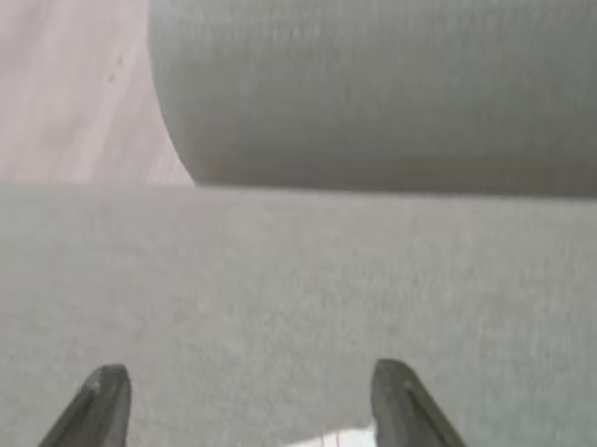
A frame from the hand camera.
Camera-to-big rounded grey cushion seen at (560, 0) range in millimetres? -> 322 millimeters
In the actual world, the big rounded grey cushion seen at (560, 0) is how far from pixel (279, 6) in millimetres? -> 147 millimeters
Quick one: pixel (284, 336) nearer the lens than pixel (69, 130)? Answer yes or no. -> yes
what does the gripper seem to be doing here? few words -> reaching for a white item
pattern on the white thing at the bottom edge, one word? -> striped
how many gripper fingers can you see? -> two fingers
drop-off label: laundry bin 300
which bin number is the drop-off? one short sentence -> The drop-off is laundry bin 300.
